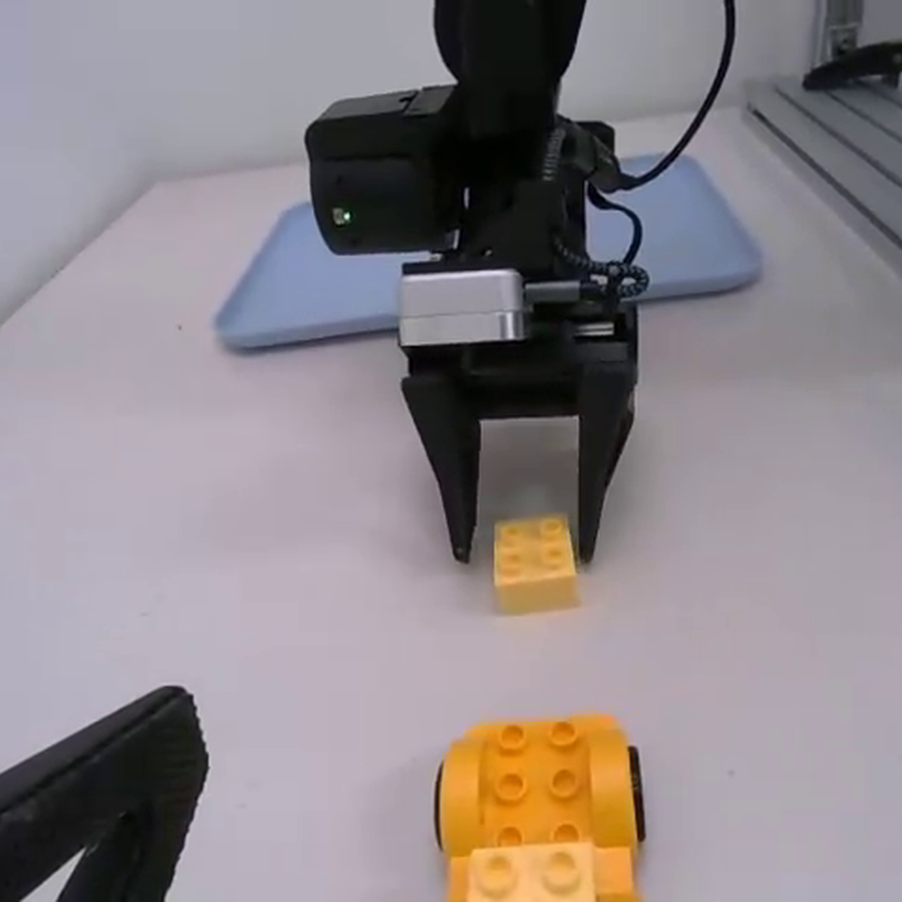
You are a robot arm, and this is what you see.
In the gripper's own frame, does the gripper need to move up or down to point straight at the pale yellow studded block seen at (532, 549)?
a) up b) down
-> b) down
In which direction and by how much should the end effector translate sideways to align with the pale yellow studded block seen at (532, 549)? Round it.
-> left by 1 centimeter
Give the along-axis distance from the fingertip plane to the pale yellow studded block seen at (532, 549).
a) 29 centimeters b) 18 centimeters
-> b) 18 centimeters
